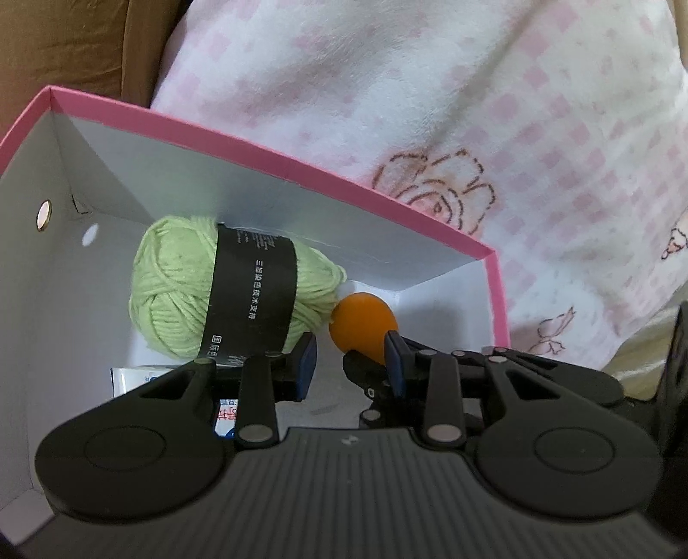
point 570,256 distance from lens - 232 millimetres
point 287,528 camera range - 37 millimetres
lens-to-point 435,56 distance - 130 millimetres
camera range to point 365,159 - 170 millimetres
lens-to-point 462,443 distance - 56 millimetres
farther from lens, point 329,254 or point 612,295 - Point 612,295
